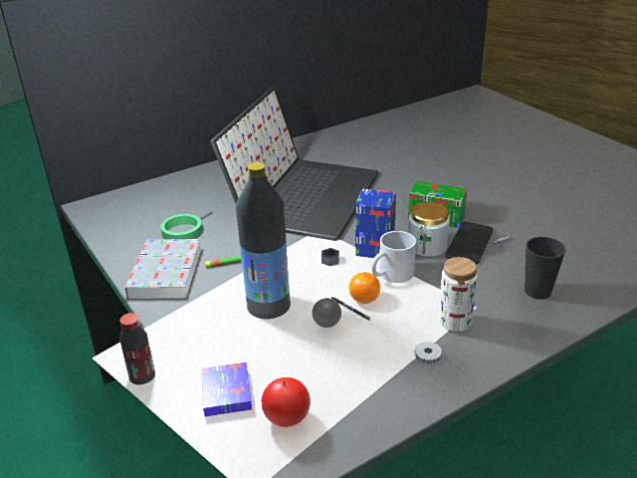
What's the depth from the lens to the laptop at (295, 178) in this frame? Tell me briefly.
Maybe 1.82 meters.
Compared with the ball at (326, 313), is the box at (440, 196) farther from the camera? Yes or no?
Yes
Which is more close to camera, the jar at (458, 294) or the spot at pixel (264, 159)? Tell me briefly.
The jar at (458, 294) sits closer.
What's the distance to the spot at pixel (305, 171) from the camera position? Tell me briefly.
About 1.85 meters.
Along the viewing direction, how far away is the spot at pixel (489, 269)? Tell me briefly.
Roughly 1.48 meters.
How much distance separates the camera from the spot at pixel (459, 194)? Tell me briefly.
It's roughly 1.60 meters from the lens.
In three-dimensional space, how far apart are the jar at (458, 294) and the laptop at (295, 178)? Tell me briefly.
Best guess: 0.70 meters.
